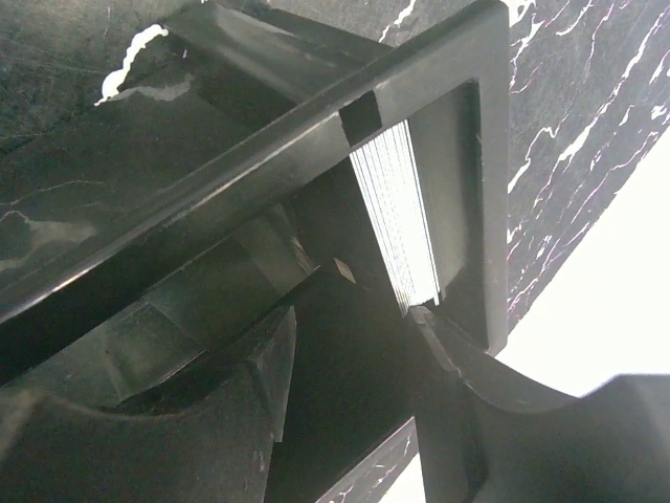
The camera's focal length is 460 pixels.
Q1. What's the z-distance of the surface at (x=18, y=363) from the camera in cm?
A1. 6 cm

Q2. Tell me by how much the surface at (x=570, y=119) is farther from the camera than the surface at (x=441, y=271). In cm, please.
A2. 13 cm

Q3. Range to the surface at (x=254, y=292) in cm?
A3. 17 cm

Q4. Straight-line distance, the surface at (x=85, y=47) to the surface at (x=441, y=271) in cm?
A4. 11 cm

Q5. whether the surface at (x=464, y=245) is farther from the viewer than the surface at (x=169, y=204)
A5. yes

